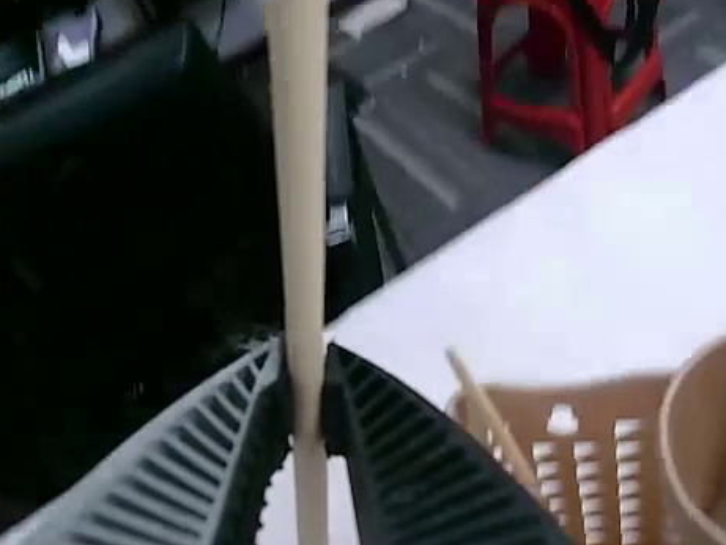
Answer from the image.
is the point at (407, 30) behind the point at (84, 104) depth-wise
[a] No
[b] Yes
[b] Yes
Which is further off, the point at (553, 481) or the point at (446, 200)?
[a] the point at (553, 481)
[b] the point at (446, 200)
[b] the point at (446, 200)
What's the depth to the point at (569, 177)?
[a] 0.24 m
[b] 0.52 m
[c] 0.35 m
[b] 0.52 m
Would you say the point at (403, 372) or the point at (460, 92) is farther from the camera?
[a] the point at (403, 372)
[b] the point at (460, 92)
[b] the point at (460, 92)
What distance separates the point at (569, 177) from the point at (403, 372)?
[a] 0.11 m
[b] 0.19 m
[b] 0.19 m
What's the as-the-crow-flies distance from the point at (446, 200) to the point at (84, 104)?
[a] 1.78 m
[b] 1.07 m
[c] 0.64 m
[b] 1.07 m
how far between the point at (407, 30) and the point at (553, 481)
[a] 3.45 m
[b] 6.77 m
[c] 0.89 m
[d] 1.75 m
[d] 1.75 m
